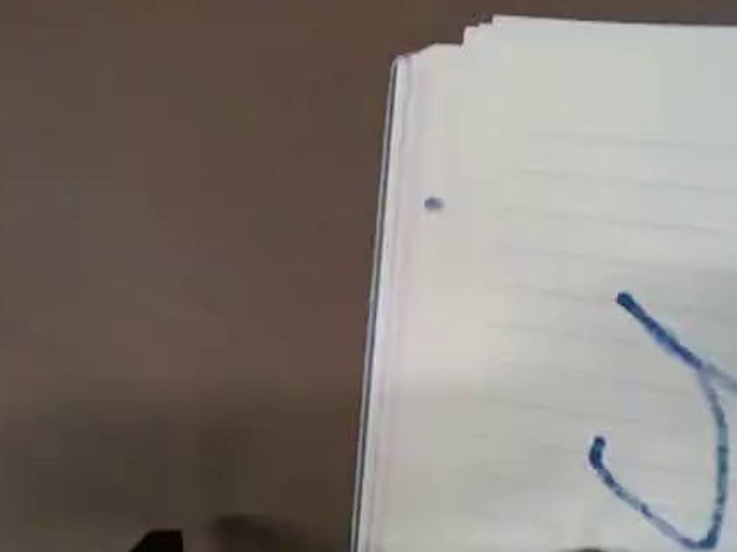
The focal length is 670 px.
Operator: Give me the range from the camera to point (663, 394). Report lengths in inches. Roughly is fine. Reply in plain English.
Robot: Depth: 5 inches.
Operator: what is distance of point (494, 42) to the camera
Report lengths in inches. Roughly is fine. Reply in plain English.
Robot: Looks like 6 inches.
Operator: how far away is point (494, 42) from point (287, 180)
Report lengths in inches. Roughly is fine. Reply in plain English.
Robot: About 2 inches, straight-line.
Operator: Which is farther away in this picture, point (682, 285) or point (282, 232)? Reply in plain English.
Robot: I'd go with point (282, 232).
